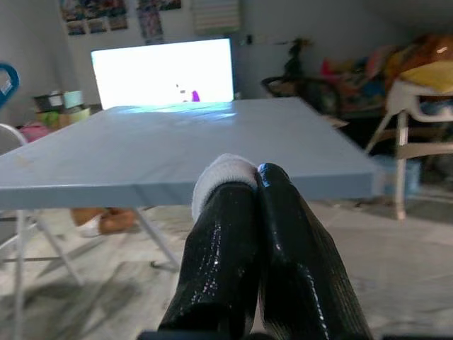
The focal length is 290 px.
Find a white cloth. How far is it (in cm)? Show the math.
Location: (221, 174)
Endpoints: (192, 198), (251, 162)
Size in pixels = √((251 − 192)² + (198 − 162)²) = 69 px
Actual size ≈ 2.2 cm
Distance = focal length × actual size ÷ size in pixels = 290 × 2.2 ÷ 69 = 9.2 cm
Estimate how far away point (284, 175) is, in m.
0.083
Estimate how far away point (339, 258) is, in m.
0.068
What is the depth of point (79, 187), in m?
0.479
